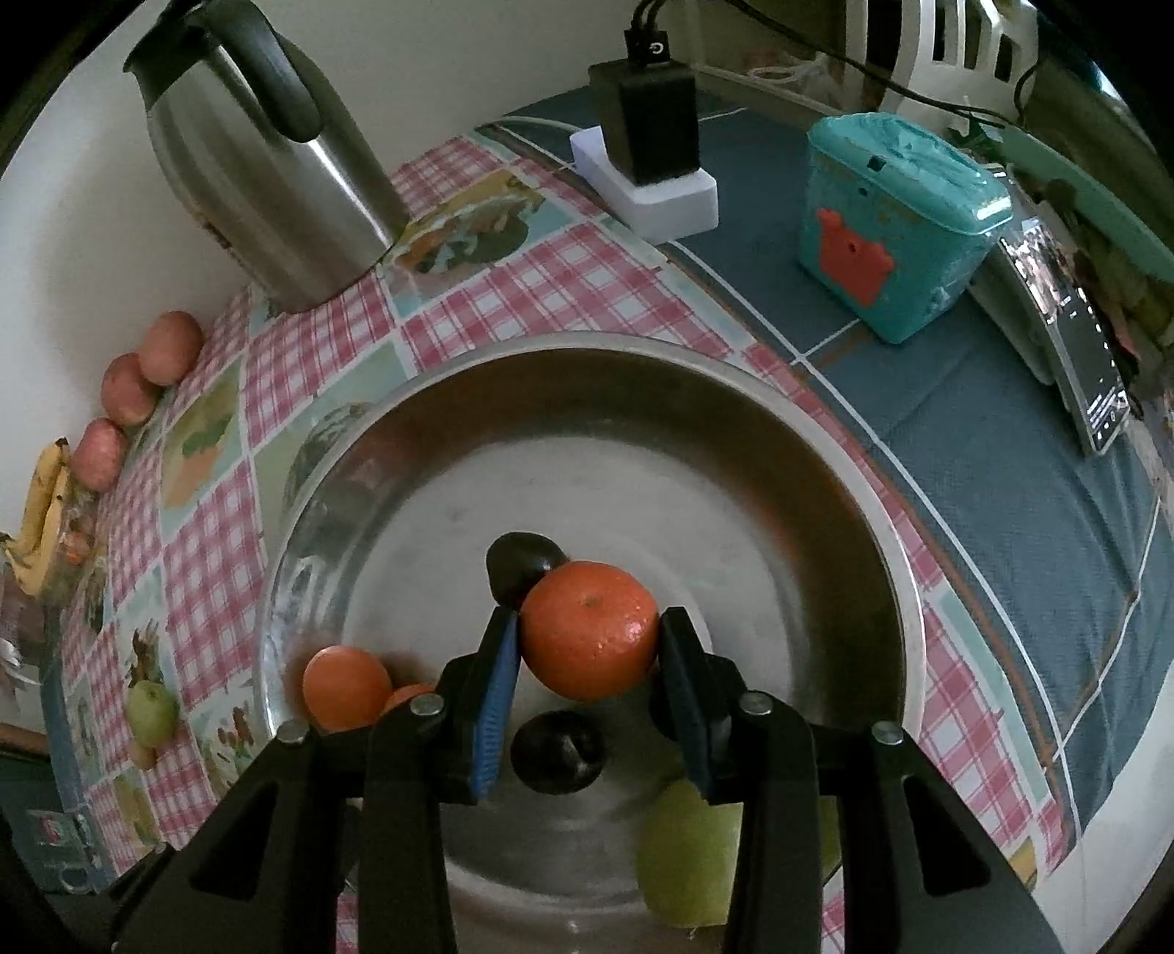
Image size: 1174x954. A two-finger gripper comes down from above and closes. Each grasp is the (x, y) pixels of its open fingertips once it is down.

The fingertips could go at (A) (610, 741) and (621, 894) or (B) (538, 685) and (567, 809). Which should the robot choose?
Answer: B

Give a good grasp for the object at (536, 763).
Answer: [[491, 743], [641, 746]]

